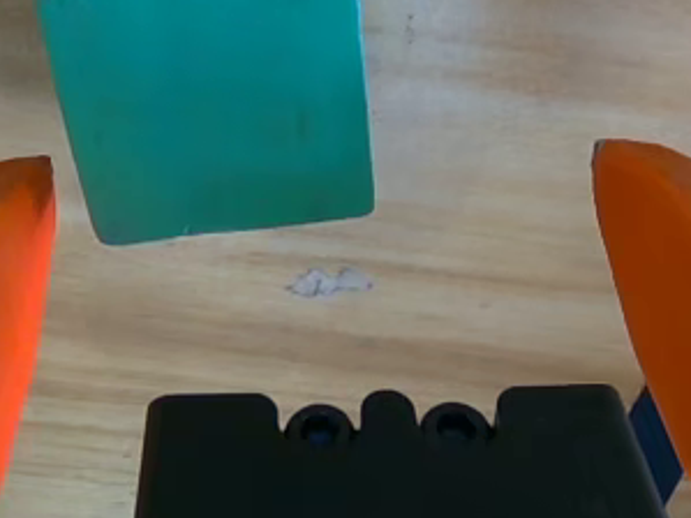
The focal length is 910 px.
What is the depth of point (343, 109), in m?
0.122
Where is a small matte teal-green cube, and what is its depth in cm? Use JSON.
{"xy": [197, 8], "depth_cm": 11.4}
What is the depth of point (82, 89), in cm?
11.9
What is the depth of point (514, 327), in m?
0.195
